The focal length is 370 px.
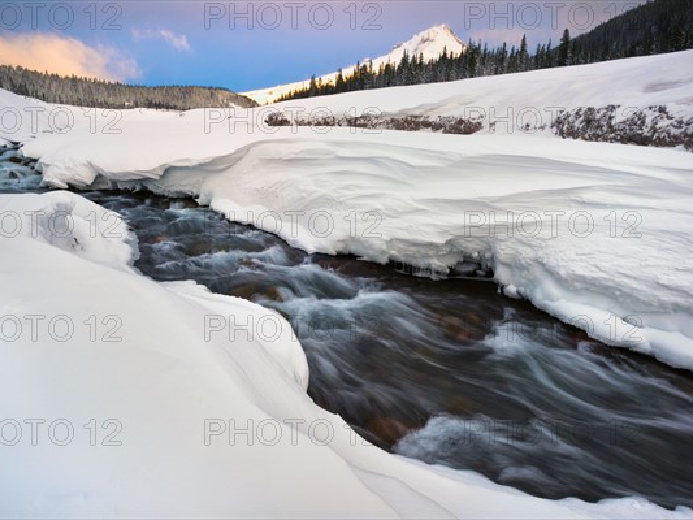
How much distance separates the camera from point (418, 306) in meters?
5.39

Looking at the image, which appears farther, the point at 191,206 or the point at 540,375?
the point at 191,206

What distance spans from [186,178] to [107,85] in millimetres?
89527

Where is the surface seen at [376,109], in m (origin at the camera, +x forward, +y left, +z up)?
(18.03, -1.43, 7.32)

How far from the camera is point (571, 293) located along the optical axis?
488 centimetres

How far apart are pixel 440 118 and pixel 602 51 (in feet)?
120

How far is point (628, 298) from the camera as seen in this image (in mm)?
4446

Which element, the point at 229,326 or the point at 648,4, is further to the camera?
the point at 648,4

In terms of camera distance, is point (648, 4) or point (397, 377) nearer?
point (397, 377)

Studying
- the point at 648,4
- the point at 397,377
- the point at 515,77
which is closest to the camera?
the point at 397,377

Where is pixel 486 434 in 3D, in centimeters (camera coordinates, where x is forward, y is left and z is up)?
(322, -120, -150)

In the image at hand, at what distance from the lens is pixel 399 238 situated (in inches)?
243

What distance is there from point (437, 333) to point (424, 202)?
2308 mm

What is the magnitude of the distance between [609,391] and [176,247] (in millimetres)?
6935

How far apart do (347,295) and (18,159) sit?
58.6ft

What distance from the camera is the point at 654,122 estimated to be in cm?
882

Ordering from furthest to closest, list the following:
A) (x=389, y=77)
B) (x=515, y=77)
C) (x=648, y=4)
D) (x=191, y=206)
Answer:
(x=648, y=4)
(x=389, y=77)
(x=515, y=77)
(x=191, y=206)

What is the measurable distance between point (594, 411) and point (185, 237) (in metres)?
7.19

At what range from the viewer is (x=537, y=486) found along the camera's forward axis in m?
2.79

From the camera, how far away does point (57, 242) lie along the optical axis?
14.3ft

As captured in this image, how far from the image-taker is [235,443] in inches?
60.2

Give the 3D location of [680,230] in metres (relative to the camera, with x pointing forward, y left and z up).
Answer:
(4.51, -3.93, 0.35)

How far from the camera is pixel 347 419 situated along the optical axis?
130 inches
